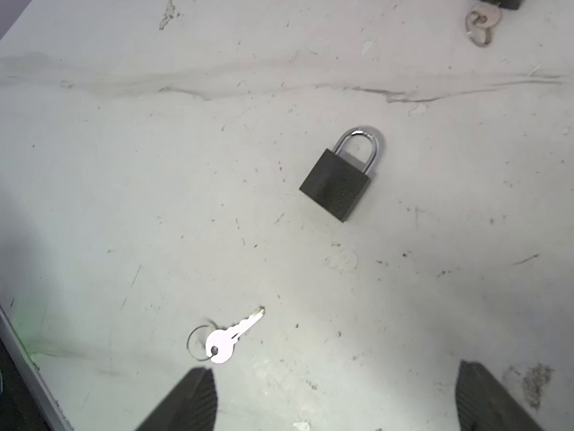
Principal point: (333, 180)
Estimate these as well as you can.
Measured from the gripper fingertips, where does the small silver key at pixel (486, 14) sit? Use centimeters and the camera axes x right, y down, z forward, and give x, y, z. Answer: 9.3, -14.1, 12.2
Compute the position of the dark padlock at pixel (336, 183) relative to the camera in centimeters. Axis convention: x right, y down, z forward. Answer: 0.2, 0.3, 20.2
